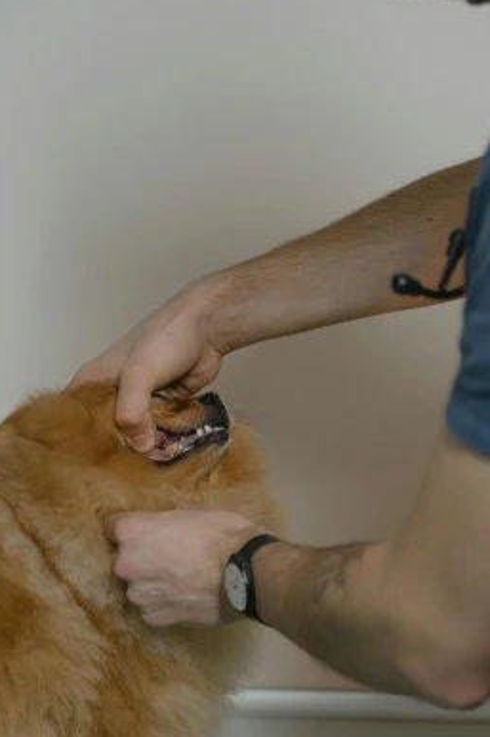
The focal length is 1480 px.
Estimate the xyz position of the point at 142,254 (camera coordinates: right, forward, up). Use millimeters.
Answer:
(-133, 1913, 147)

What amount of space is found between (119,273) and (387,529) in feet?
1.60

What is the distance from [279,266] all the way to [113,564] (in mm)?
301

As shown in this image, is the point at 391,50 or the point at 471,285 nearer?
the point at 471,285

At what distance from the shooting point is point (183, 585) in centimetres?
113

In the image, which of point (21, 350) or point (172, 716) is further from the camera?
point (21, 350)

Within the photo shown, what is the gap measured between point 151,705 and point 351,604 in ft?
1.84

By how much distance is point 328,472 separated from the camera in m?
1.96

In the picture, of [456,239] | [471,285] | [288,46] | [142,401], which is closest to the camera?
[471,285]

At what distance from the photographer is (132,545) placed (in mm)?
1170

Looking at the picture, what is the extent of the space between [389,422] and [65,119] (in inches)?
22.7

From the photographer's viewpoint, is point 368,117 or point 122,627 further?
point 368,117

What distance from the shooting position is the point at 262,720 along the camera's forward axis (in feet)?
6.32

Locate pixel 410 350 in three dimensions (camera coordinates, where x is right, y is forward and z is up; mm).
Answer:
(217, 1933, 24)

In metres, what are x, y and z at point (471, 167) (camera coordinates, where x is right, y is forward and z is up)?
(0.20, 1.32, 0.18)

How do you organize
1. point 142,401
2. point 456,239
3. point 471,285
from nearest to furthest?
point 471,285, point 456,239, point 142,401

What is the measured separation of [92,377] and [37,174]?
527 millimetres

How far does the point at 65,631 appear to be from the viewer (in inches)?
54.3

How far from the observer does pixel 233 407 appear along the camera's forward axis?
1.93 meters

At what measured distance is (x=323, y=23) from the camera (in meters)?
1.85

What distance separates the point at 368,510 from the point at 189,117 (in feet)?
1.85

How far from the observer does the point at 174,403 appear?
144 centimetres

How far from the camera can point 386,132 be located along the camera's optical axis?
6.16 ft
